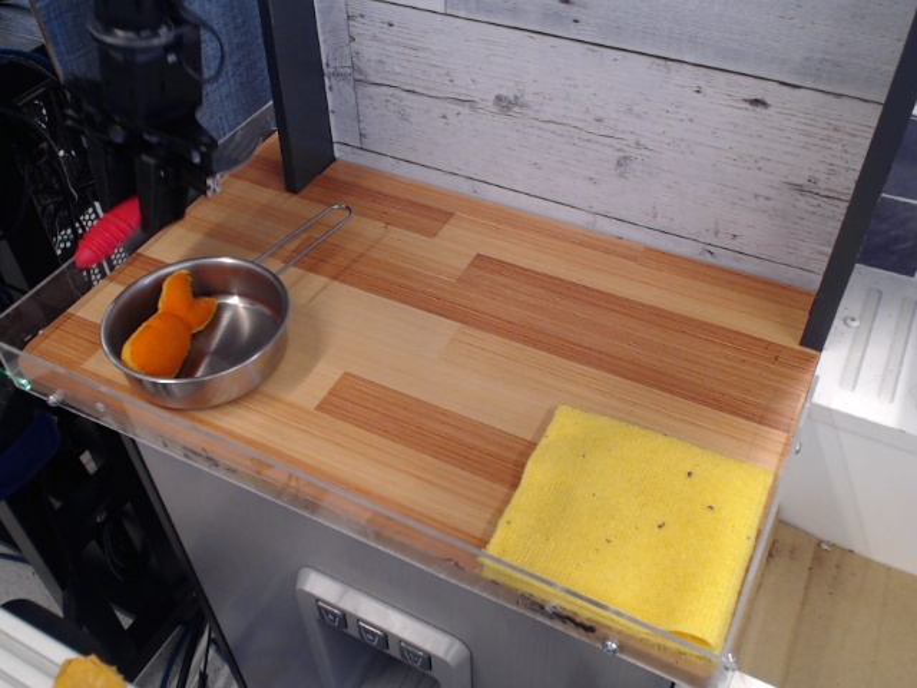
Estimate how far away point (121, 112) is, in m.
0.451
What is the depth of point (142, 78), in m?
0.434
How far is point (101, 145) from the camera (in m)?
0.467
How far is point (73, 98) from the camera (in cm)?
47.7
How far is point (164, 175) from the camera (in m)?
0.461
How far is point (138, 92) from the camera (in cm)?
43.8
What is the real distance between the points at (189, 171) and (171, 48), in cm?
6.2
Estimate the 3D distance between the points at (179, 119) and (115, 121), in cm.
3.2
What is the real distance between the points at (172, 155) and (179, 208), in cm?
4.4
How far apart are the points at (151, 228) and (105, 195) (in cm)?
3.4
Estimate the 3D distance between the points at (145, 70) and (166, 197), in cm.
7.5
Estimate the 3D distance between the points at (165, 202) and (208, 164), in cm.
4.8
